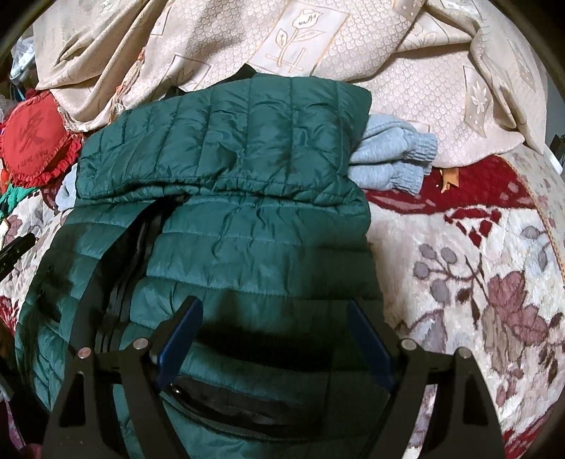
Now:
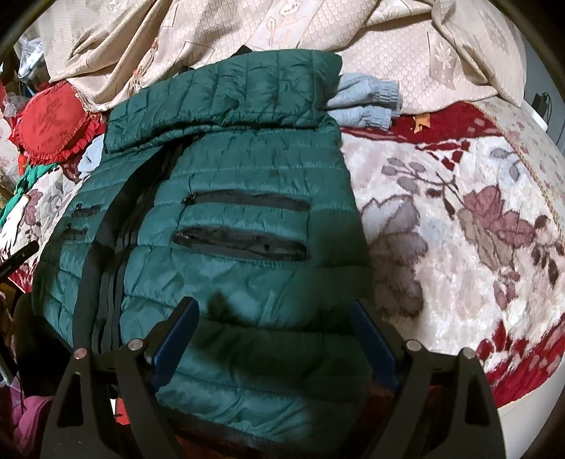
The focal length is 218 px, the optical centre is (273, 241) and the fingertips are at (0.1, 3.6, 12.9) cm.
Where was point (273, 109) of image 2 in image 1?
[284, 178]
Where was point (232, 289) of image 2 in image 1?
out of view
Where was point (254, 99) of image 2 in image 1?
[258, 156]
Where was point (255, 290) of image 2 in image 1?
out of view
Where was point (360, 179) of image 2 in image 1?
[389, 290]
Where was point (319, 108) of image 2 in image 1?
[345, 176]
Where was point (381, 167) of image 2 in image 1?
[413, 265]
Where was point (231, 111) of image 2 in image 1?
[226, 172]
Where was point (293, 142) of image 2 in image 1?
[312, 239]
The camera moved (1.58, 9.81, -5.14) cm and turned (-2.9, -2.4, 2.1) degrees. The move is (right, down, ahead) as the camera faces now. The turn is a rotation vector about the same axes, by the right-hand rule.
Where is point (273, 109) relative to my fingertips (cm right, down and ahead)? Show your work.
Match in image 1: (284, 178)
Lens distortion: too large to triangulate
Depth ≈ 23.6 cm
Right of the camera ≈ -0.1 cm
Down from the camera ≈ -16.4 cm
Offset = (right, down, depth) - fingertips = (-0.1, -16.4, 23.6) - (0.1, 3.6, 12.9) = (-0.2, -20.0, 10.7) cm
Between the fingers? no
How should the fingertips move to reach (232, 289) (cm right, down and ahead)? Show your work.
Match in image 1: out of view, so can't triangulate
Depth ≈ 13.7 cm
Right of the camera ≈ -2.7 cm
Down from the camera ≈ 3.2 cm
Offset = (right, down, depth) - fingertips = (-2.7, 3.2, 13.7) - (0.1, 3.6, 12.9) = (-2.8, -0.4, 0.8) cm
Between the fingers? maybe
